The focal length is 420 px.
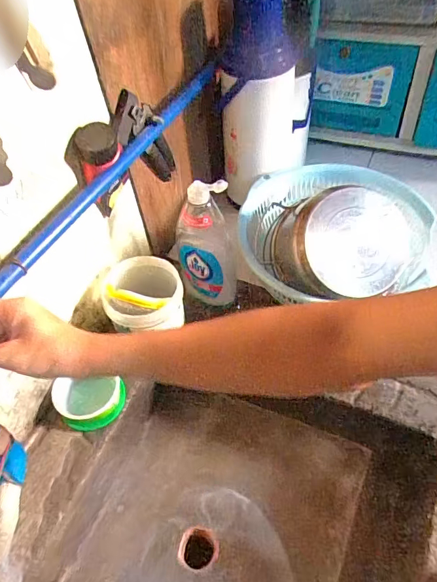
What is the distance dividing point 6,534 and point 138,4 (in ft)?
2.110

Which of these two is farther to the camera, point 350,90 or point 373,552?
point 350,90

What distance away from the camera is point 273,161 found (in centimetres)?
94.2

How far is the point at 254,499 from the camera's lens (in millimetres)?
681

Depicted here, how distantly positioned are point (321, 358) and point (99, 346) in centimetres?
19.4

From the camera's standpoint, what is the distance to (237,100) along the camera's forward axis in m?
0.717

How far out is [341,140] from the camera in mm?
1011

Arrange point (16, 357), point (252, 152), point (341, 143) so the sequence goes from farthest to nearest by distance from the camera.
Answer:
1. point (341, 143)
2. point (252, 152)
3. point (16, 357)

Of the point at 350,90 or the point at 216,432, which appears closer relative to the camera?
the point at 216,432

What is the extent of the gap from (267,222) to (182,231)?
229 millimetres

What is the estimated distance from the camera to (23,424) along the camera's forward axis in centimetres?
58.2

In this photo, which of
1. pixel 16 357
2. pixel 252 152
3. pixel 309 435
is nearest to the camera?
pixel 16 357

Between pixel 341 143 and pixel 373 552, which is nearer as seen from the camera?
pixel 373 552

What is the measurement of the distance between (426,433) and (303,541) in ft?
0.810

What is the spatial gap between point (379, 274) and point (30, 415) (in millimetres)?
535

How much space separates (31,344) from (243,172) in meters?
0.666

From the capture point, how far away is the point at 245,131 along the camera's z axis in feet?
2.698

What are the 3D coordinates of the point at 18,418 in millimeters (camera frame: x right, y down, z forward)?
(-271, 173, 571)

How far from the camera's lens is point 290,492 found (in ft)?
2.239

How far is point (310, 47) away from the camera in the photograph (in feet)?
2.725

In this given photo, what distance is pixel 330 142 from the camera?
1.012 metres

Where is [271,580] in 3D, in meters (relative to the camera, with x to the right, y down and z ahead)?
(0.077, 0.424, 0.616)

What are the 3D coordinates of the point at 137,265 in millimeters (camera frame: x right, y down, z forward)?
(-128, -39, 659)
